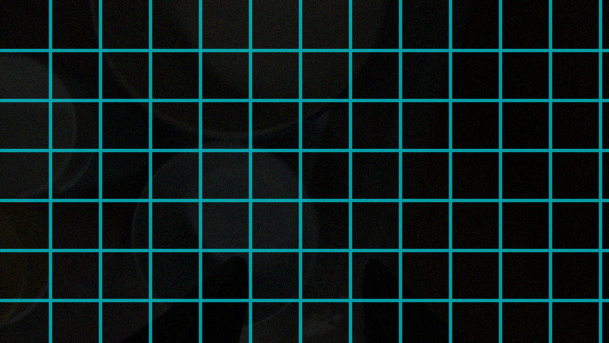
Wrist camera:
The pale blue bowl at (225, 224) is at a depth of 10 inches.
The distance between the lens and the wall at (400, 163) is 10 inches.
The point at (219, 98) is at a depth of 9 inches.
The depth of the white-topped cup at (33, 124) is 7 inches.
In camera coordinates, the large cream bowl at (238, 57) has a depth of 9 inches.
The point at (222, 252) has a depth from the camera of 10 inches.
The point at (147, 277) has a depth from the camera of 8 inches.
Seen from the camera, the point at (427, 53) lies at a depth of 10 inches.
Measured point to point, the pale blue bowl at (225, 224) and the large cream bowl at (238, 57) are 5 inches apart.
